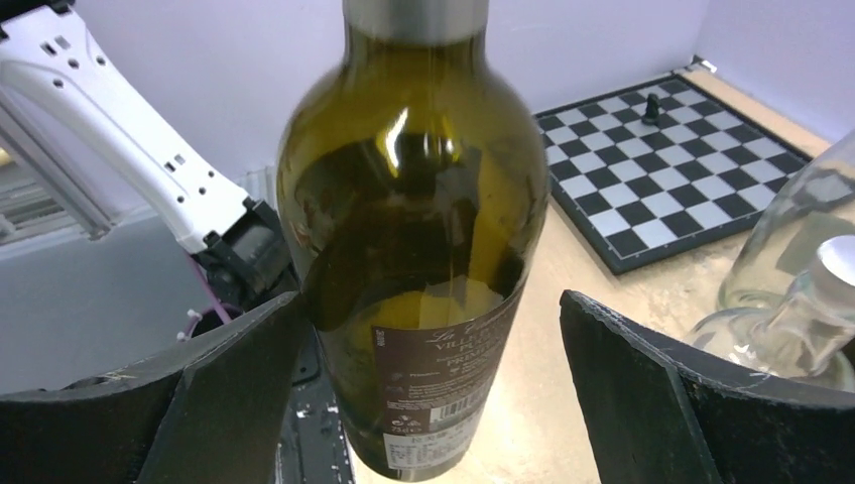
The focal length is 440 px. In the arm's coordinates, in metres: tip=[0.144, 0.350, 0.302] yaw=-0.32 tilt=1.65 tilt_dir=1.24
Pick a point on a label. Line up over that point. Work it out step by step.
Label: at (438, 363)
Going straight down, the gripper lands at: (430, 325)
Error right in the image ≈ 0.004 m
Error up in the image ≈ -0.025 m
Image right, in the arm's axes = (cos(yaw), sin(yaw)) = (cos(-0.32), sin(-0.32)) = (0.949, -0.315)
Image up, in the arm's axes = (-sin(yaw), cos(yaw)) = (0.315, 0.949)
Move = error right × image right + error up × image up = 0.004 × (0.949, -0.315) + (-0.025) × (0.315, 0.949) = (-0.004, -0.025) m
Goal = tip + move = (0.144, 0.350) + (-0.004, -0.025) = (0.140, 0.325) m
Length of the move = √((-0.004)² + (-0.025)²) = 0.025 m
Lined up to begin with (within 0.02 m)? 0.025 ≥ 0.02, so no
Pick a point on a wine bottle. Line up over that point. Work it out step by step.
Wine bottle: at (413, 186)
Going straight down, the gripper lands at: (430, 325)
Error right in the image ≈ 0.006 m (measured parallel to the ground, though from here the point appears left of the landing spot)
Error up in the image ≈ -0.018 m (measured parallel to the ground, though from here the point appears above the landing spot)
Image right, in the arm's axes = (cos(yaw), sin(yaw)) = (cos(-0.32), sin(-0.32)) = (0.949, -0.315)
Image up, in the arm's axes = (-sin(yaw), cos(yaw)) = (0.315, 0.949)
Move = error right × image right + error up × image up = 0.006 × (0.949, -0.315) + (-0.018) × (0.315, 0.949) = (0.000, -0.019) m
Goal = tip + move = (0.144, 0.350) + (0.000, -0.019) = (0.144, 0.331) m
Length of the move = √(0.000² + (-0.019)²) = 0.019 m
Lined up to begin with (within 0.02 m)? 0.019 < 0.02, so yes
